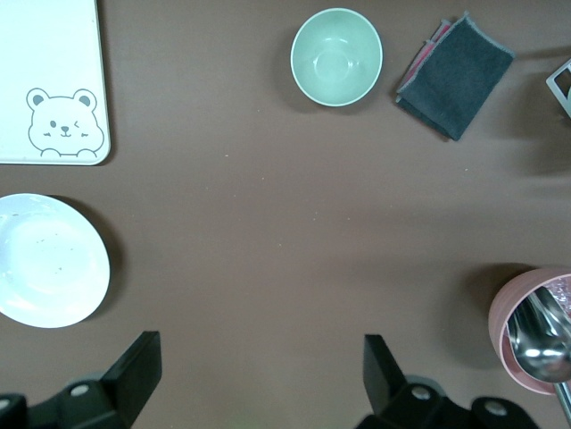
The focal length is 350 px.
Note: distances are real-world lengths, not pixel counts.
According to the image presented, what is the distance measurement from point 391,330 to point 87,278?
0.523 meters

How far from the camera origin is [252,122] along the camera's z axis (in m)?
0.520

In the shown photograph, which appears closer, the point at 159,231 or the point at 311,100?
the point at 311,100

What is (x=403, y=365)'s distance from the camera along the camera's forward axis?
0.613m

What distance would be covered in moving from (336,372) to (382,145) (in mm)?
403

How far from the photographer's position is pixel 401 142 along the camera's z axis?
0.525 metres

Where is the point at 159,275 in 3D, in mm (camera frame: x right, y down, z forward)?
(-216, 100, 579)

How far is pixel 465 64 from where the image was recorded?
488 mm

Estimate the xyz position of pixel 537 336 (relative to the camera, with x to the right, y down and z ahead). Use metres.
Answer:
(0.390, 0.188, 0.533)

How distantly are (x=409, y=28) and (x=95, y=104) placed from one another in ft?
1.546

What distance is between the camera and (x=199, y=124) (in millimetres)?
521

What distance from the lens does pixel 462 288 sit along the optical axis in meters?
0.578

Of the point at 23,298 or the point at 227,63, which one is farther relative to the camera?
the point at 23,298

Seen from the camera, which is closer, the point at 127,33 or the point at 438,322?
the point at 127,33

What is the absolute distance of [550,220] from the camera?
0.549 metres

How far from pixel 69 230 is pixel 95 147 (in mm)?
143

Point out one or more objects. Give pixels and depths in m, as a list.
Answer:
- plate (49, 260): 0.570 m

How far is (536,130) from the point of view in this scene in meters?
0.518
